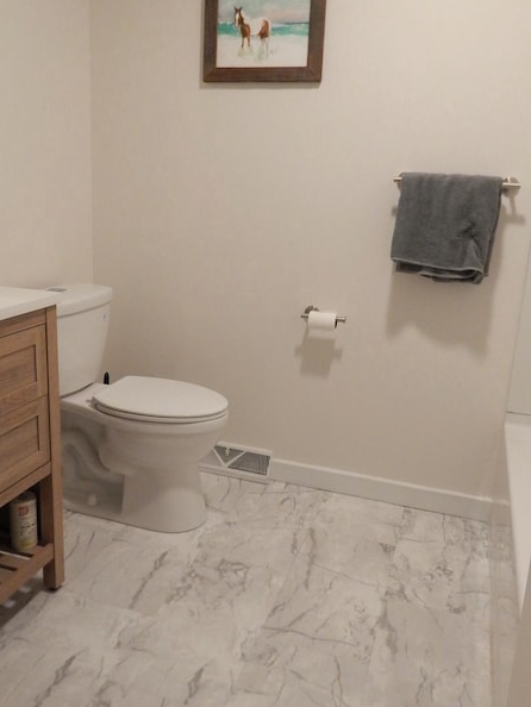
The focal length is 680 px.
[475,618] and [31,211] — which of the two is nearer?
[475,618]

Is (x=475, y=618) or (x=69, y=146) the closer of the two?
(x=475, y=618)

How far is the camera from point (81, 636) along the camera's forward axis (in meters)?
1.82

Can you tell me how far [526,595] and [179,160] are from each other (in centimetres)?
218

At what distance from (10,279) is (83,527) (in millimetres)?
904

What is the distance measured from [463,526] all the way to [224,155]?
64.2 inches

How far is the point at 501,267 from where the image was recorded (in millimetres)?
2337

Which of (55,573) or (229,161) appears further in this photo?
(229,161)

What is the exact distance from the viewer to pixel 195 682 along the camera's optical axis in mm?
1688

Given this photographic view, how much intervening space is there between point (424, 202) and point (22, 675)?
6.00 ft

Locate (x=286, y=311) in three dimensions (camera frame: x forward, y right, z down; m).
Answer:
(2.62, 0.08, -0.16)

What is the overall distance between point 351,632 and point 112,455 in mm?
983

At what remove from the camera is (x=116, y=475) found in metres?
2.46

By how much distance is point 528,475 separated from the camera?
207cm

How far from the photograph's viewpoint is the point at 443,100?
89.7 inches

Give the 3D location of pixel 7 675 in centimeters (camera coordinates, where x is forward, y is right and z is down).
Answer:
(166, -63, 79)

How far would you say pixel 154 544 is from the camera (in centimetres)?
229

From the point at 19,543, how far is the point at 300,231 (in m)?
1.43

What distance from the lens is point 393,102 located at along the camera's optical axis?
233 centimetres

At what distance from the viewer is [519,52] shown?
2.17 meters

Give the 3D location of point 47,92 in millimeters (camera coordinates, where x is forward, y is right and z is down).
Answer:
(2397, -788, -943)
